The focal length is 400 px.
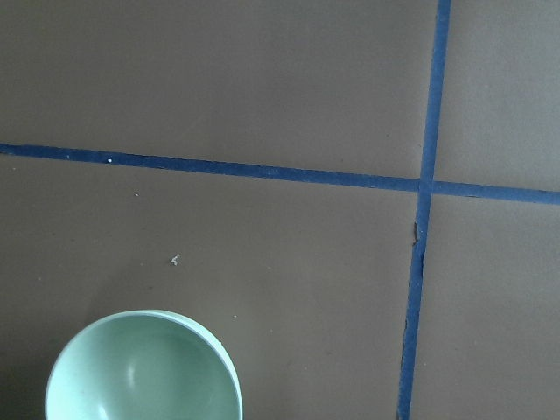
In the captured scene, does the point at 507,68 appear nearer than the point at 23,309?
Yes

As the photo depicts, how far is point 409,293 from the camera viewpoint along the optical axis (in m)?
0.320

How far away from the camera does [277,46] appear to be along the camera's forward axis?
321 millimetres

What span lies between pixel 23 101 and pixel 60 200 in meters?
0.087

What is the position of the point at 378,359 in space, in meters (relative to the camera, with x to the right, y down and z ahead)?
(0.077, 0.120, 0.322)

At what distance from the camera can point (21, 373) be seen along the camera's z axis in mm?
337

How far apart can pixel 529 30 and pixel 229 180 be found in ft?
0.855

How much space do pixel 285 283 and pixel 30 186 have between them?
0.224 meters

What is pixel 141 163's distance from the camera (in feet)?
1.076

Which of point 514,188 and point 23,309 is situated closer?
point 514,188

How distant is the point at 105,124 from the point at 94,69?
4.6 centimetres

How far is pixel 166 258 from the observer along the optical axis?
32.9cm

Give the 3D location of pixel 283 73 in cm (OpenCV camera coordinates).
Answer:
(0.2, -10.7, 32.1)

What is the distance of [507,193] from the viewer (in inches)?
12.38

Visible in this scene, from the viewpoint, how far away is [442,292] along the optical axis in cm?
31.8

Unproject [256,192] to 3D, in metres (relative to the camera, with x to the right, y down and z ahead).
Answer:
(-0.019, -0.013, 0.324)

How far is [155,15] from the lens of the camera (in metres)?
0.325

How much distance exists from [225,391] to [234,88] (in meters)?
0.236

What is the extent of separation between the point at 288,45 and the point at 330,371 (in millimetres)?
262

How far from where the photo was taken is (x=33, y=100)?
0.331 meters
